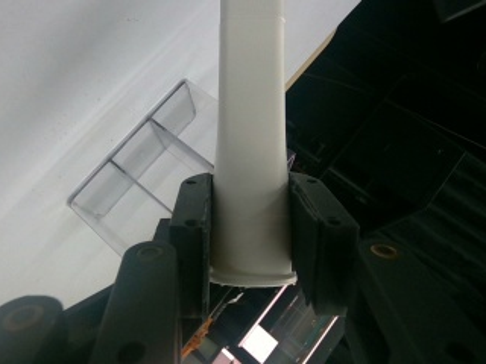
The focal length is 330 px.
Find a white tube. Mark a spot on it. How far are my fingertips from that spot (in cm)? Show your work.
Where the fingertips would meet: pixel (245, 200), depth ≈ 11.2 cm
White tube: pixel (249, 232), depth ≈ 8.2 cm
Ahead = object depth − fingertip depth = 8.2 − 11.2 = -3.0 cm
Right of the fingertips ≈ -0.1 cm
Down from the fingertips ≈ 0.6 cm
Straight-line distance = √(ahead² + right² + down²) = √((-3.0)² + (-0.1)² + 0.6²) = 3.1 cm
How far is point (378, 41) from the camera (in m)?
2.070
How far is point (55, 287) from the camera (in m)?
0.290
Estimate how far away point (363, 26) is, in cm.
209.6
